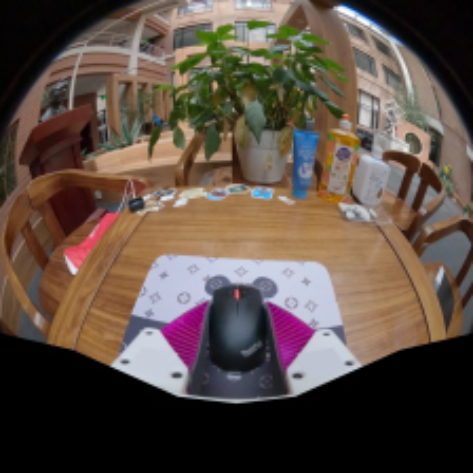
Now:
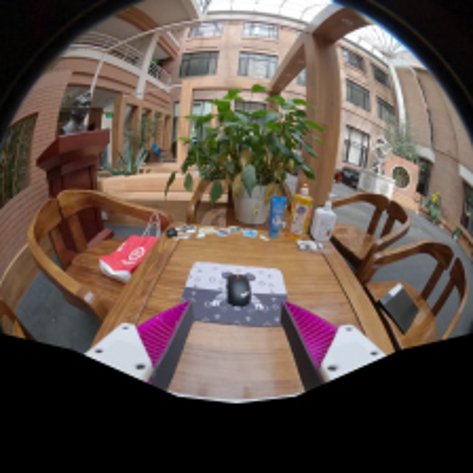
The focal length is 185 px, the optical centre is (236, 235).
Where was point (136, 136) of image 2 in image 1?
[133, 110]
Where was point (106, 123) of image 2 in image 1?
[102, 105]
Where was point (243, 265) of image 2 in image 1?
[251, 257]
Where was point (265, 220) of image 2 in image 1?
[282, 177]
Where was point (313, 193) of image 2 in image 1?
hidden
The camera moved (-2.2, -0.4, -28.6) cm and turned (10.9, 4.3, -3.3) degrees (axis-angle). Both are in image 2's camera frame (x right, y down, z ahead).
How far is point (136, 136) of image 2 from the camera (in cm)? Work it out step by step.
Match in image 1: (133, 110)
Lens distortion: too large to triangulate
Depth ≈ 471.7 cm
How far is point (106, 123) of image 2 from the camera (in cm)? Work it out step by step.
Match in image 1: (102, 105)
Lens distortion: too large to triangulate
Depth ≈ 461.4 cm
